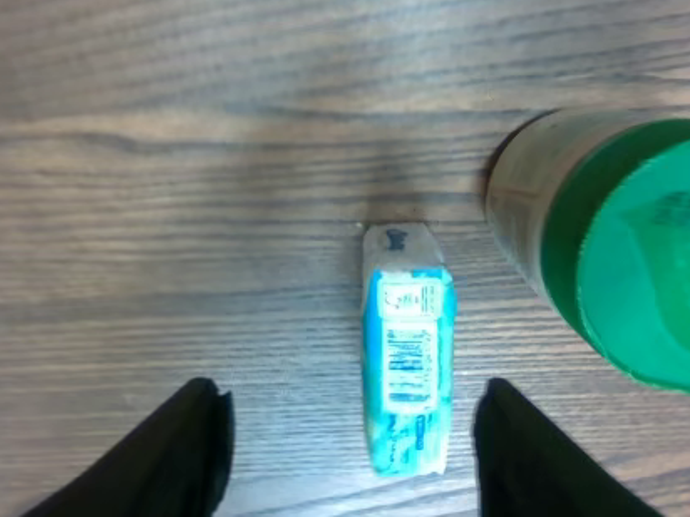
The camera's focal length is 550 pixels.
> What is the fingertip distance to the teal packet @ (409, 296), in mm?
72
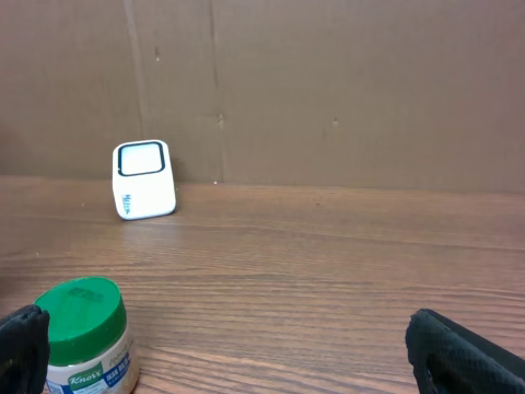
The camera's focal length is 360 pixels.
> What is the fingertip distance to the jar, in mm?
195
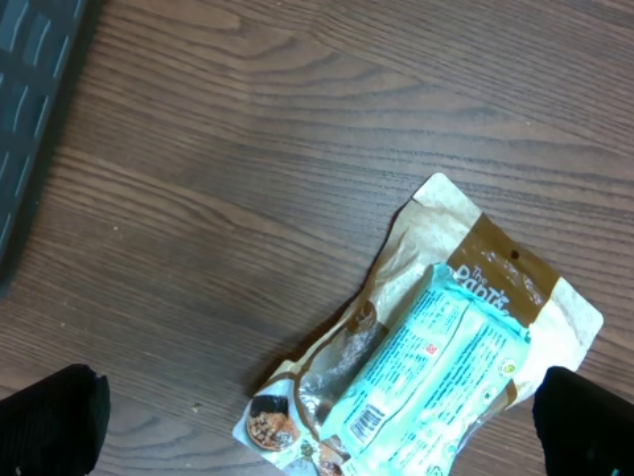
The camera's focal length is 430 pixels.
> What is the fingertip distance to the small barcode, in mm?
182
